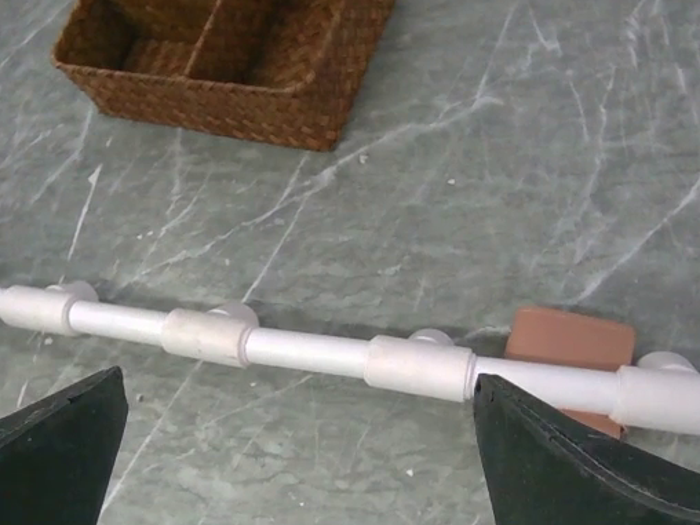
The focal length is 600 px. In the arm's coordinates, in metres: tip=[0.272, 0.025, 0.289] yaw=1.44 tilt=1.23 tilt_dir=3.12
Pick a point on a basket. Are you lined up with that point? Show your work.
Basket: pixel (233, 57)
Where the gripper would land if lowered straight down: (434, 472)
Offset right in the picture ≈ -0.147 m
Offset up in the picture ≈ 0.349 m
Picture right, in the arm's axes = (cos(yaw), sin(yaw)) = (cos(1.44), sin(1.44)) = (0.130, 0.991)
Picture up, in the arm's axes = (-sin(yaw), cos(yaw)) = (-0.991, 0.130)
Move = offset right × picture right + offset up × picture up = -0.147 × (0.130, 0.991) + 0.349 × (-0.991, 0.130) = (-0.365, -0.100) m
New position = tip + move = (0.272, 0.025) + (-0.365, -0.100) = (-0.093, -0.075) m
Distance to move = √((-0.365)² + (-0.100)²) = 0.378 m
Lined up (within 0.02 m)? 0.378 ≥ 0.02, so no
